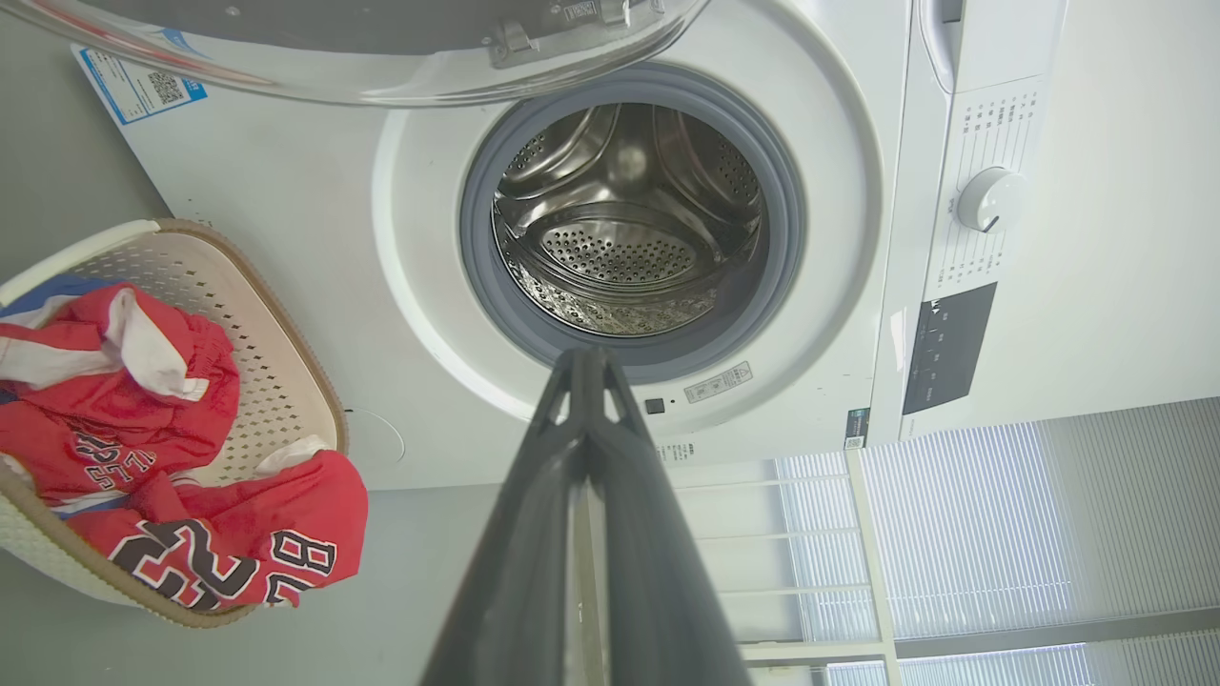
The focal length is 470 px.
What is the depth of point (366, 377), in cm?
56.5
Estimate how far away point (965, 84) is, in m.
0.365
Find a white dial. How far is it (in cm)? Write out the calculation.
Location: (986, 197)
Edge pixels: (982, 232), (998, 167)
Apparent size = √((998 − 982)² + (232 − 167)²) = 67 px
True size ≈ 5.7 cm
Distance = focal length × true size / apparent size = 470 × 5.7 / 67 = 40.0 cm
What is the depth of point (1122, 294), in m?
0.481
